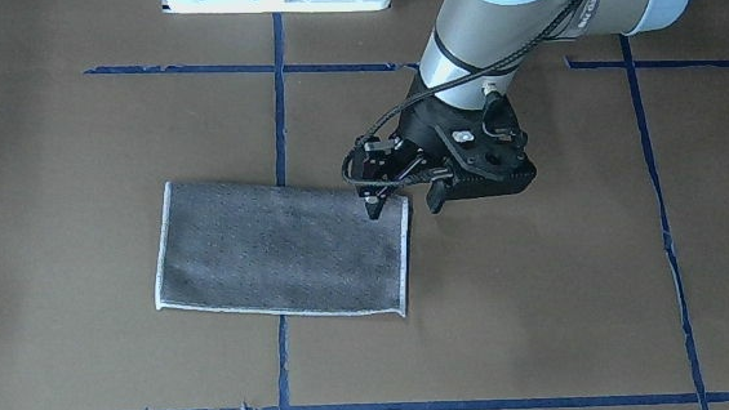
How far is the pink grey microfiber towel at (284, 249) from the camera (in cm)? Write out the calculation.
True size ≈ 24.9 cm
Edges: (159, 245), (408, 253)
Apparent size = √((408 - 159)² + (253 - 245)²) = 249 px
Focal length ≈ 890 px
Depth = focal length × true size / apparent size = 890 × 24.9 / 249 = 89.0 cm
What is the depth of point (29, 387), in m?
0.83
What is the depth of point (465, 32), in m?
0.67
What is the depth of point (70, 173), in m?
0.93
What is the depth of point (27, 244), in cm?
89.0
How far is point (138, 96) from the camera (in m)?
0.97
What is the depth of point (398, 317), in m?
0.88
